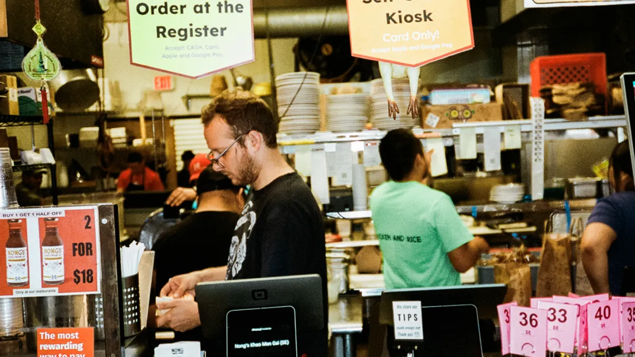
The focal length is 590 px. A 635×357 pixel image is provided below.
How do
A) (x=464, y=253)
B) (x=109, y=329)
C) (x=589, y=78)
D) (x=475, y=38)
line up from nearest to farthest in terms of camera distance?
(x=109, y=329) < (x=464, y=253) < (x=589, y=78) < (x=475, y=38)

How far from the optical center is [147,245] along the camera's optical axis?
15.3 feet

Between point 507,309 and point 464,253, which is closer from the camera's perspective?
point 507,309

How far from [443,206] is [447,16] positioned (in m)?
1.18

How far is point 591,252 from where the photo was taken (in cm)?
312

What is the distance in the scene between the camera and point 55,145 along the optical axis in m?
8.19

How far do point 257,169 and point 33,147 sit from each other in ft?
9.50

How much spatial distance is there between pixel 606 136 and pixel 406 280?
3227 mm

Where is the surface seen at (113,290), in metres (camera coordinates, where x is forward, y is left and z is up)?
(1.74, 0.60, -0.33)

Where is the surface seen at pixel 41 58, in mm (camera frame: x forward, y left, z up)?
(2396, 1124, 488)

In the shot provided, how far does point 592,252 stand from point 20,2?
3.26 metres

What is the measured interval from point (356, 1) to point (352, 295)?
7.56ft

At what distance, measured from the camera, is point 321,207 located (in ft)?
14.4

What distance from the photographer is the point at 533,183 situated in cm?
425

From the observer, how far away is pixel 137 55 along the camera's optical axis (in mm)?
2223

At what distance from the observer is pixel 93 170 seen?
27.0 feet

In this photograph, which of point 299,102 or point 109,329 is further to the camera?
point 299,102

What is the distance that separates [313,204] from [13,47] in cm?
238

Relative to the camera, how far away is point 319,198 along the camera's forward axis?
4.13 meters

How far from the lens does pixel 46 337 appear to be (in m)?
1.74

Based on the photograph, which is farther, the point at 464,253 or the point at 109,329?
the point at 464,253

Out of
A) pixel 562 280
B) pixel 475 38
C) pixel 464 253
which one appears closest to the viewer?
pixel 464 253

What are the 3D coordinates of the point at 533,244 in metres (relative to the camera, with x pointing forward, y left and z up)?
(4.60, -1.69, -0.52)
